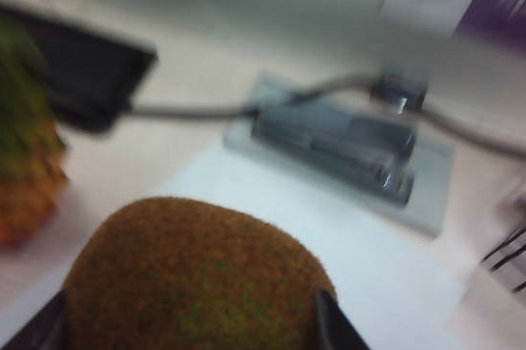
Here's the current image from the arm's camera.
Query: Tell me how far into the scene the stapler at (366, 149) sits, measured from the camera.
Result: Approximately 0.331 meters.
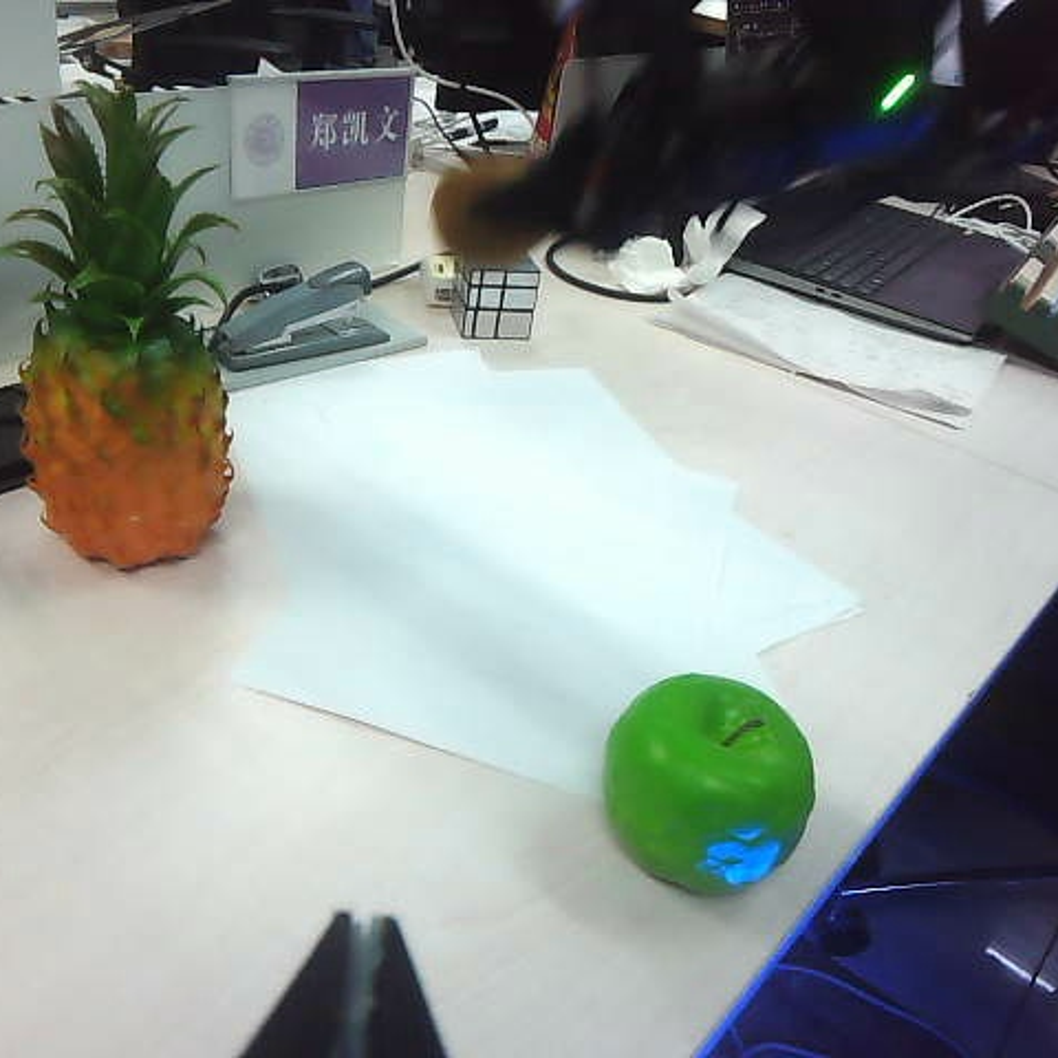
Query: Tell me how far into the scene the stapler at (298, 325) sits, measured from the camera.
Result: Approximately 0.729 meters.
